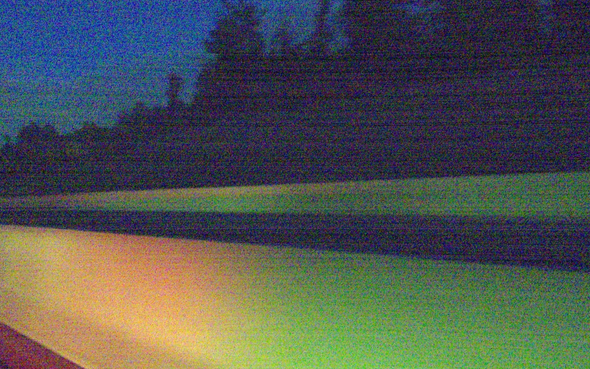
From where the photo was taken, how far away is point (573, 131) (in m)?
24.2

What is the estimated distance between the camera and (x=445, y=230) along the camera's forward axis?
377 cm

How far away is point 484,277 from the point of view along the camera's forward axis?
1896 mm

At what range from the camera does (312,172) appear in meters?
33.8

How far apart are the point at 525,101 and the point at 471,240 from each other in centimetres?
3033

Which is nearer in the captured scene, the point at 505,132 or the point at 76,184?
the point at 505,132

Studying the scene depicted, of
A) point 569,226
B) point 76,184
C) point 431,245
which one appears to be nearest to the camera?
point 569,226

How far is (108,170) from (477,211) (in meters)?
66.8

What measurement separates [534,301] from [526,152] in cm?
2568

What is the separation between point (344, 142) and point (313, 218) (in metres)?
31.8

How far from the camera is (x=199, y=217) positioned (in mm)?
6095

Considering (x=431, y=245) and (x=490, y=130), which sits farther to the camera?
(x=490, y=130)

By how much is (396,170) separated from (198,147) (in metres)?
31.3

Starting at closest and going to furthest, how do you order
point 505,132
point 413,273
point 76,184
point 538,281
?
point 538,281
point 413,273
point 505,132
point 76,184

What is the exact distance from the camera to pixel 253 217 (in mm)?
5406

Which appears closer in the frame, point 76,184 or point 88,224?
point 88,224

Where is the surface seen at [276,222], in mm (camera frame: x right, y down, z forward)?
(-224, 429, 5108)

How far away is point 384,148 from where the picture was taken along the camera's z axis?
32.2 metres

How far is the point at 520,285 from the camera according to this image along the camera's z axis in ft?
5.93

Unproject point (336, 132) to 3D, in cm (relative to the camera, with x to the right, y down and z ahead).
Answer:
(365, -444, 3877)

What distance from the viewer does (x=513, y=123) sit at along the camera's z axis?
1092 inches

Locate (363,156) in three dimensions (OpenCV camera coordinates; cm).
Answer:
(509, -200, 3253)

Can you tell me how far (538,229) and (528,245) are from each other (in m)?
0.20
